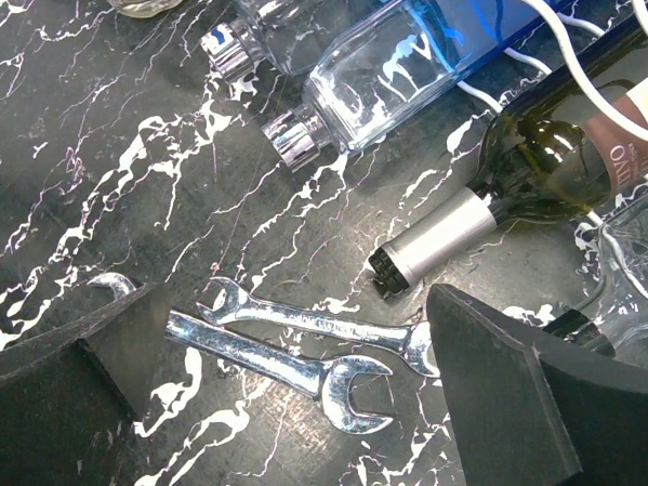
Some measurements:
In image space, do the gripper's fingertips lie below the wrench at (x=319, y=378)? no
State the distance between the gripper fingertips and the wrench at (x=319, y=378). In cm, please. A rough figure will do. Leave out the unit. 17
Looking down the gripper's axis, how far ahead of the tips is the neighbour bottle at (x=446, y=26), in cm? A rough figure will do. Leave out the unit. 17
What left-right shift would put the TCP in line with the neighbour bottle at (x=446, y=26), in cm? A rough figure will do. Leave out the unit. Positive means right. 8
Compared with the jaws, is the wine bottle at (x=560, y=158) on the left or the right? right
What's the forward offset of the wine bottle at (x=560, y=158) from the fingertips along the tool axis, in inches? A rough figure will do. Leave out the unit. 4
